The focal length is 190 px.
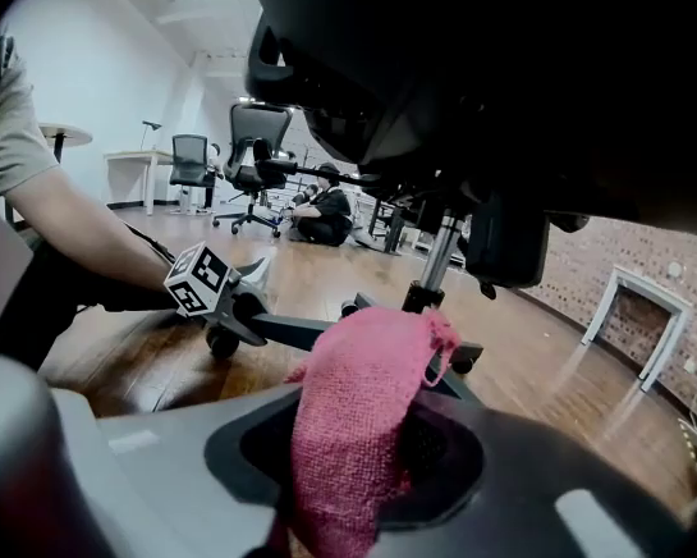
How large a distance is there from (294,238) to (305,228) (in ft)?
0.447

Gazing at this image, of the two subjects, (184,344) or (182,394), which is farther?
(184,344)

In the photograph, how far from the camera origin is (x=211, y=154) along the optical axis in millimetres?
1980

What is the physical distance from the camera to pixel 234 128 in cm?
120.7

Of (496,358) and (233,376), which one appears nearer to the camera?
(233,376)

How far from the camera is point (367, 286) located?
103.5 centimetres

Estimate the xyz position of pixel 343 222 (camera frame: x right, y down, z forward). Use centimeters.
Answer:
(-4.9, -54.4, 181.0)

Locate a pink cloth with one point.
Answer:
(356,412)

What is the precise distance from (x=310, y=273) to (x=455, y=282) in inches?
58.70

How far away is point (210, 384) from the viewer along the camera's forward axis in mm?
284

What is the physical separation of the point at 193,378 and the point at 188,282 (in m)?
0.216

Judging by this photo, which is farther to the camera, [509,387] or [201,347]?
[509,387]

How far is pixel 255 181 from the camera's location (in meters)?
1.431

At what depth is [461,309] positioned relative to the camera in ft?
3.426

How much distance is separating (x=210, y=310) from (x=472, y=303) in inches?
57.45

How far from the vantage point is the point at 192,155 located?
5.716ft

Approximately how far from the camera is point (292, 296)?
2.350ft

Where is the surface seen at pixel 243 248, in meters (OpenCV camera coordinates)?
(-0.679, -0.199, 1.164)
